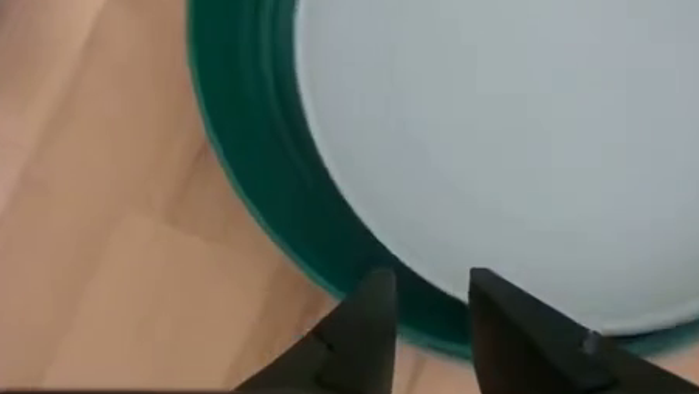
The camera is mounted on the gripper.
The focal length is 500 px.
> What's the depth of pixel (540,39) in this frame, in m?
0.187
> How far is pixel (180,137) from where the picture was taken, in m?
0.214
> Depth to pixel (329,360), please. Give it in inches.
2.6
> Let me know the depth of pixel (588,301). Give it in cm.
15.5
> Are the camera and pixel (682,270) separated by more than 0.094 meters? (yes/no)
yes
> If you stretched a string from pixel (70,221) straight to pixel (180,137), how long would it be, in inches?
2.3
